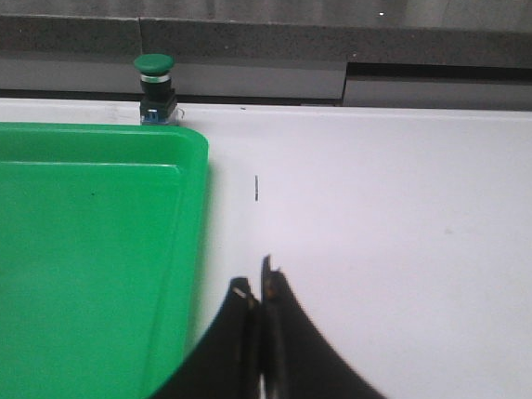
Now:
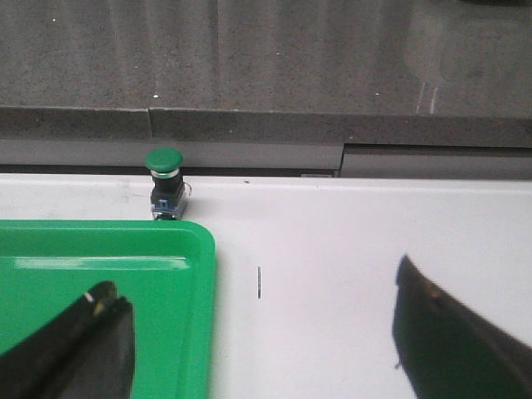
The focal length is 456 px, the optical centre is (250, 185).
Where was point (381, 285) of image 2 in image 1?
[388, 193]
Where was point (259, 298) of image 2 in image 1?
[256, 200]
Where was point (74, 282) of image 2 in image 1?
[53, 184]
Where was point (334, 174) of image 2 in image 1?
[336, 104]
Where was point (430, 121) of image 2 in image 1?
[438, 35]
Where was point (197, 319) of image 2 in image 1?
[186, 205]
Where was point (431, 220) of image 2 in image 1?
[440, 141]
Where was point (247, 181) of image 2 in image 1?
[243, 108]
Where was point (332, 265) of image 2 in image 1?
[335, 175]
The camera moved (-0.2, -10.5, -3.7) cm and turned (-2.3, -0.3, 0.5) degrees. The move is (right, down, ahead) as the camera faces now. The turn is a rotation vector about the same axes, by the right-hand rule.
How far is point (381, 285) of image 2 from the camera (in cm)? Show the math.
Same point in image 1: (388, 193)
Lens distortion: small
Corrected for the turn = (388, 193) rotated by (2.3, 0.3, -0.5) degrees = (391, 173)
Parallax in y = 173 − 285 = -112 px
Pixels from centre = 173 − 185 = -12 px
Depth = (focal length × move down − pixels from centre × move ahead) ÷ parallax = (456 × (-10.5) − (-12) × (-3.7)) ÷ (-112) = (-4788 − 44.4) ÷ (-112) = -4832.4 ÷ (-112) = 43.1 cm
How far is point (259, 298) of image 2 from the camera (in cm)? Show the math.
Same point in image 1: (256, 200)
Lens distortion: small
Corrected for the turn = (256, 200) rotated by (2.3, 0.3, -0.5) degrees = (258, 182)
Parallax in y = 182 − 298 = -116 px
Pixels from centre = 182 − 185 = -3 px
Depth = (focal length × move down − pixels from centre × move ahead) ÷ parallax = (456 × (-10.5) − (-3) × (-3.7)) ÷ (-116) = (-4788 − 11.1) ÷ (-116) = -4799.1 ÷ (-116) = 41.4 cm
